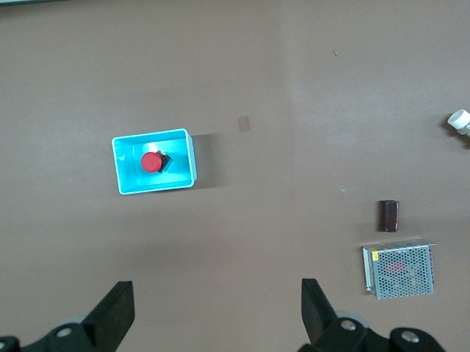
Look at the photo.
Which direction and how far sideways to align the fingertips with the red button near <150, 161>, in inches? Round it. left by 6 inches
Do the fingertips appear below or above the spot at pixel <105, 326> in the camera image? above
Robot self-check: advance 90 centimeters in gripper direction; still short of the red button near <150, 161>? nope
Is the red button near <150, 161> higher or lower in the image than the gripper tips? higher
